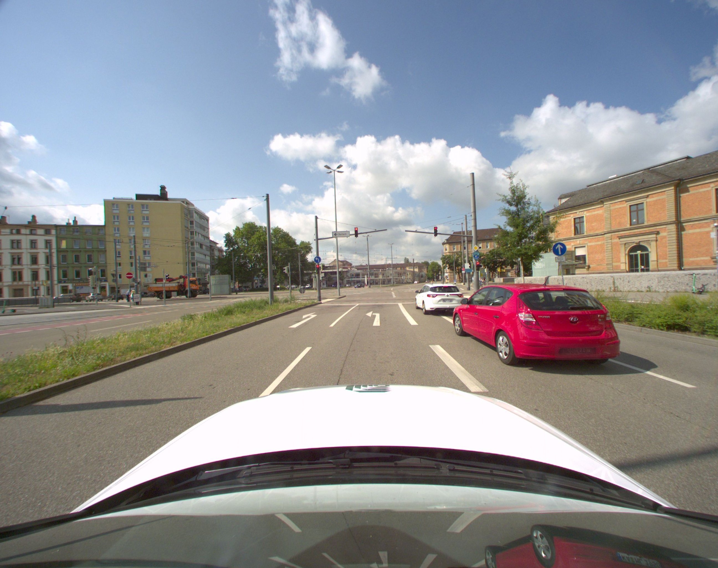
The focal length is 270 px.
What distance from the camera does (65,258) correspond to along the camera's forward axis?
6184 cm

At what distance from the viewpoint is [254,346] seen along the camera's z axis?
259 inches

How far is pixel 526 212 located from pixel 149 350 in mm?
17216

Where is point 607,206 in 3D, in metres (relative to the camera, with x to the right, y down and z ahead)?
(30.74, -9.44, 33.98)

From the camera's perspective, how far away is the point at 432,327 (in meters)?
8.95

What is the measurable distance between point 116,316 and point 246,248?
61873 mm

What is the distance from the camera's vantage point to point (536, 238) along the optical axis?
14693mm

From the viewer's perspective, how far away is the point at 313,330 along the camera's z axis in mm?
8640

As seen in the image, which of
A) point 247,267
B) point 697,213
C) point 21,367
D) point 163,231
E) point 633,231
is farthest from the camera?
point 247,267

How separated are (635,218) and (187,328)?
51691 mm

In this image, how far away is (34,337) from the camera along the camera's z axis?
31.6 feet

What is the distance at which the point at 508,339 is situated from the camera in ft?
15.9

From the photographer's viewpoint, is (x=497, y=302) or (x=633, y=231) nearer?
(x=497, y=302)

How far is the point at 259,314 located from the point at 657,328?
1416cm

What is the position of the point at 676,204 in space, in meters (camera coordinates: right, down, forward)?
(33.63, -8.26, 28.92)

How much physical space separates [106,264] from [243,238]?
1211 inches

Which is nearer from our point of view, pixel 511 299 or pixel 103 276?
pixel 511 299

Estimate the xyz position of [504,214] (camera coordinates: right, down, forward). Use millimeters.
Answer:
(7644, -3631, 14658)

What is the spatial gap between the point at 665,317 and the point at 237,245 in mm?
86332

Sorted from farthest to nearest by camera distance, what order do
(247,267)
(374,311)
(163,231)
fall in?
(247,267) > (163,231) > (374,311)

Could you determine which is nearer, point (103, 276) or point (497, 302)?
point (497, 302)

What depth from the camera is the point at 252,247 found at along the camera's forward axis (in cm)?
7307

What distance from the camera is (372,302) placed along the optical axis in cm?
2090
